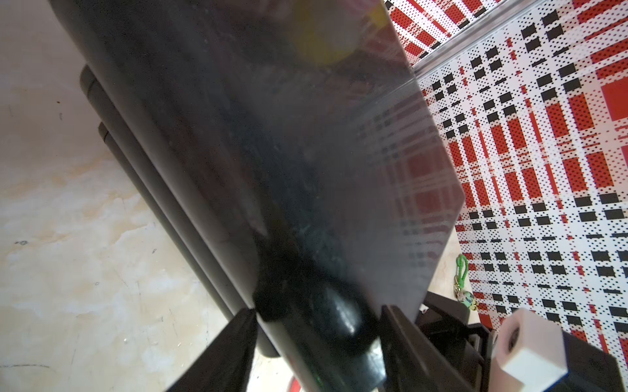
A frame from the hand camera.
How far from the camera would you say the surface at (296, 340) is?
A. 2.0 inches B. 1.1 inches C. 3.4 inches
C.
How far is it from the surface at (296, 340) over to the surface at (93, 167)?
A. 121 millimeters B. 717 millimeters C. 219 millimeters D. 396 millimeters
C.
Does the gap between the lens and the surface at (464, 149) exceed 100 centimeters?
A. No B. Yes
A.
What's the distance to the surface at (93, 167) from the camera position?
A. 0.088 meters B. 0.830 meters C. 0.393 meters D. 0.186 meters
D.
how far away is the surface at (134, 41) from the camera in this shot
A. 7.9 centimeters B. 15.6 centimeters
A.
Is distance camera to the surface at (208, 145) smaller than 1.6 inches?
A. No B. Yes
A.
